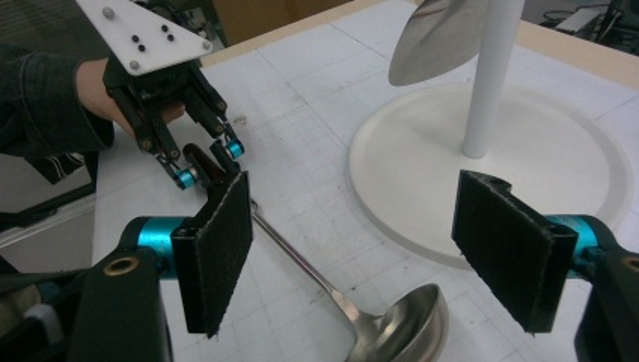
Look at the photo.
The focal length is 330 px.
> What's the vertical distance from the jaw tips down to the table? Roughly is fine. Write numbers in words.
One hundred twenty-five millimetres.
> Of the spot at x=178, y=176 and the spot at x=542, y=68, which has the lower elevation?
The spot at x=542, y=68.
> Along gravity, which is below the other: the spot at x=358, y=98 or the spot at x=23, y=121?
The spot at x=358, y=98.
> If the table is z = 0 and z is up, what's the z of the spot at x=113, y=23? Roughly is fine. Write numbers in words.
One hundred fifty-four millimetres.
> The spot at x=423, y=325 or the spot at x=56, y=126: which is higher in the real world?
The spot at x=56, y=126.
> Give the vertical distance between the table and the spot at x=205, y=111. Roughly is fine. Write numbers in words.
Sixty-three millimetres.
